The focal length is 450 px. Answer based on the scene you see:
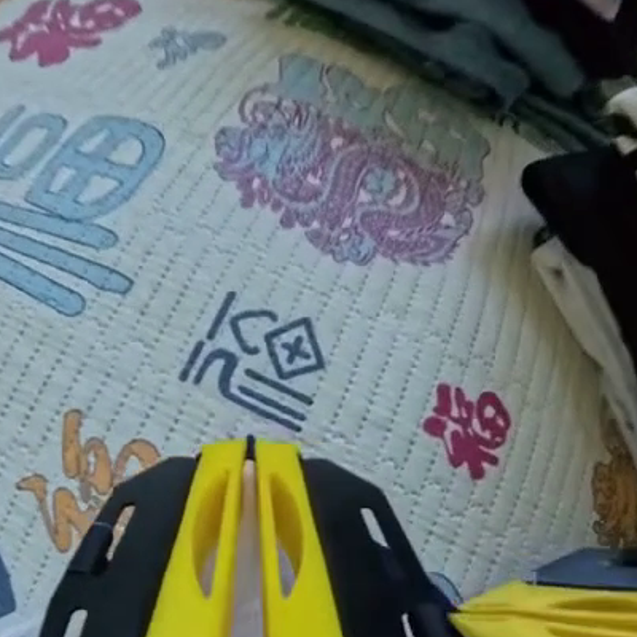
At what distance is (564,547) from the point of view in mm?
295

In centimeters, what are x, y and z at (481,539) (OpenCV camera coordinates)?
(12.3, 15.1, 28.5)

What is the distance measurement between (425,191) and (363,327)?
154 mm

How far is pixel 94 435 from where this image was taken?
262 millimetres

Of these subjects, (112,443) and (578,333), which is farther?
(578,333)

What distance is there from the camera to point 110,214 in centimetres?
33.5

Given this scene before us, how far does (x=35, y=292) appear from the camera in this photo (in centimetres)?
29.7

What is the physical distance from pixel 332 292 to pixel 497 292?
0.14 m

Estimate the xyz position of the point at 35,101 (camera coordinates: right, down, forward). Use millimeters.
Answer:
(-273, -242, 383)

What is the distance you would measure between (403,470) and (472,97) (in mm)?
405

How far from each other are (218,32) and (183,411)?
1.427 feet

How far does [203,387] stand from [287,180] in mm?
192

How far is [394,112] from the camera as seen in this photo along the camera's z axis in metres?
0.44

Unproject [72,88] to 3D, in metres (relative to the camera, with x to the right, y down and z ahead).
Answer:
(-0.237, -0.253, 0.395)

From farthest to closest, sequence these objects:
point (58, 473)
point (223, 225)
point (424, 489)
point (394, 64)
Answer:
1. point (394, 64)
2. point (223, 225)
3. point (424, 489)
4. point (58, 473)

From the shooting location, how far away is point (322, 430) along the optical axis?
29.4 centimetres

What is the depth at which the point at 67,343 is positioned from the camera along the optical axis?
285 millimetres

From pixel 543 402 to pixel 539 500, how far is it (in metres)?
0.08

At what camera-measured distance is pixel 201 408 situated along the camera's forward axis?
0.28 metres

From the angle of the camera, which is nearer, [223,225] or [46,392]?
[46,392]

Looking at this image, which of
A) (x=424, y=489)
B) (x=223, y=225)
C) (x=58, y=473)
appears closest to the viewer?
(x=58, y=473)

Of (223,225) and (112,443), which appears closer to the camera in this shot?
(112,443)

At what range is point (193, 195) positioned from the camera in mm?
355
